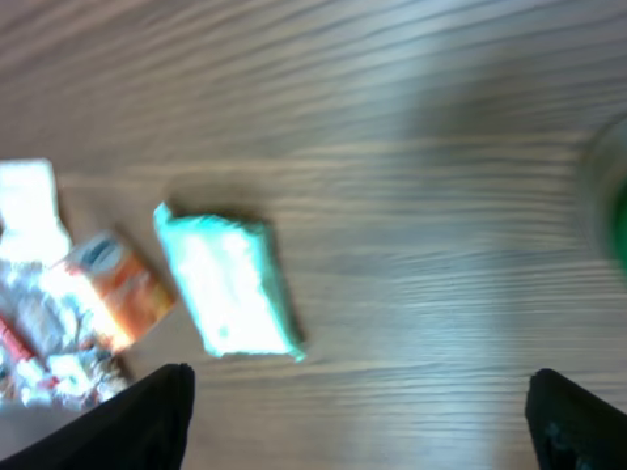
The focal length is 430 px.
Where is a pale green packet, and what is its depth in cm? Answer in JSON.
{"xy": [219, 249], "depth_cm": 26.9}
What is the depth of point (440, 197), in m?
0.251
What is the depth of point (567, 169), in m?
0.227
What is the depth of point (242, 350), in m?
0.321
